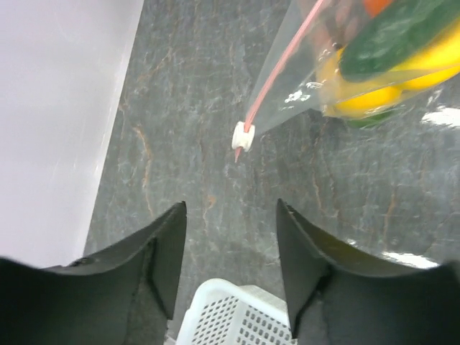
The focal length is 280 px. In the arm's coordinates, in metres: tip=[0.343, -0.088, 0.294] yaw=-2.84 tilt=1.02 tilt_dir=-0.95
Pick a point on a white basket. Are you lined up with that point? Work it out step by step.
White basket: pixel (227, 314)
Going straight down, the gripper lands at: (323, 197)
Error right in the picture ≈ -0.132 m
Error up in the picture ≈ -0.169 m
Picture right, in the arm's axes = (cos(yaw), sin(yaw)) = (cos(-2.84), sin(-2.84)) = (-0.955, -0.297)
Picture up, in the arm's axes = (-sin(yaw), cos(yaw)) = (0.297, -0.955)
Move = error right × picture right + error up × picture up = -0.132 × (-0.955, -0.297) + (-0.169) × (0.297, -0.955) = (0.076, 0.201) m
Goal = tip + move = (0.343, -0.088) + (0.076, 0.201) = (0.419, 0.113) m
Length of the move = √(0.076² + 0.201²) = 0.215 m
Lined up (within 0.02 m)? 0.215 ≥ 0.02, so no
